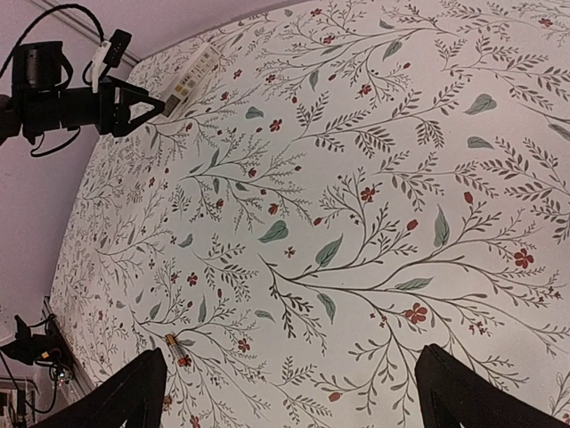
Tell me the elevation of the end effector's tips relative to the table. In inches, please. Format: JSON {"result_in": 5.7}
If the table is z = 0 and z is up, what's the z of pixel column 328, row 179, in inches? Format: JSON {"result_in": 0.0}
